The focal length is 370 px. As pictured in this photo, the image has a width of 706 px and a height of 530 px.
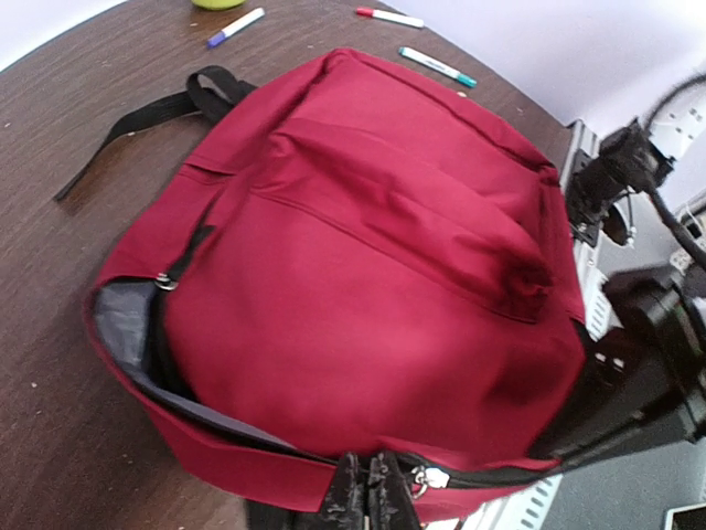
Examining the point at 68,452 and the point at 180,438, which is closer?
the point at 180,438

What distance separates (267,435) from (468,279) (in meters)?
0.158

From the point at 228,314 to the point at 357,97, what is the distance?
208 mm

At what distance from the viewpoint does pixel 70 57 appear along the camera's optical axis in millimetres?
323

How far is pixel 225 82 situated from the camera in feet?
1.048

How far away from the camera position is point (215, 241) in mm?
227

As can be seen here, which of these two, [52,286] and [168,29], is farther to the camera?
[168,29]

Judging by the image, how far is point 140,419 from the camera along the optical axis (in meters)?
0.219

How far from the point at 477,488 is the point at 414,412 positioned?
0.235 ft

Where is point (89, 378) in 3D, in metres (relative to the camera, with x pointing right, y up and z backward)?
(-0.202, -0.076, -0.217)

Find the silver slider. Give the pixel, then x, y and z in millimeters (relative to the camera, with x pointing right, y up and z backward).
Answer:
[431,477], at (25, -74, -122)

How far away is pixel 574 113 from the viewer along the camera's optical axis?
57.3 centimetres

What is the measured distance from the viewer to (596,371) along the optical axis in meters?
0.163

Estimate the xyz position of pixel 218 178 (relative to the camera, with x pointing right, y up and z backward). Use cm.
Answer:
(-11.2, 7.6, -26.8)

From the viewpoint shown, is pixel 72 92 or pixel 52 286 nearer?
pixel 52 286

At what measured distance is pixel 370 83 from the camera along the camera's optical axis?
304 millimetres

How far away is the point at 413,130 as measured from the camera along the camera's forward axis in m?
0.299

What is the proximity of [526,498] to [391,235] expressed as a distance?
0.262 metres
